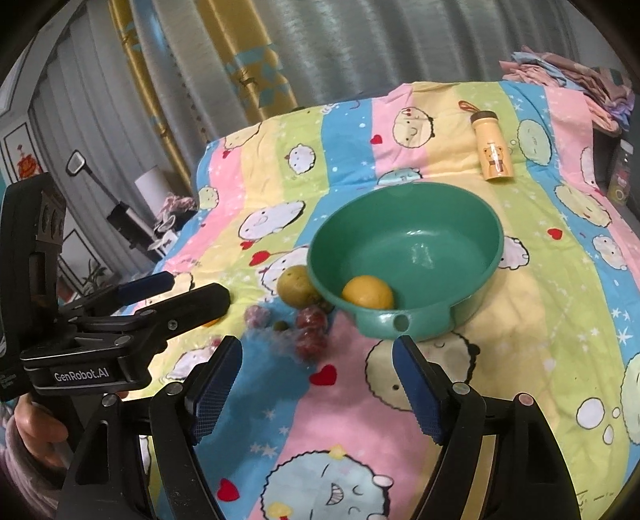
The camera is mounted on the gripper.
| less depth (point <187, 340> vs point <263, 108>) | point <187, 340> |
| less depth (point <412, 375> vs point <254, 422>) | point <412, 375> |
| less depth (point <287, 131> vs point <261, 349>) | point <261, 349> |
| straight-line distance point <261, 349> to point <263, 108> | 96cm |
| distance between point <412, 375> and point <187, 340> | 36cm |
| point <171, 175> z-depth | 117cm |
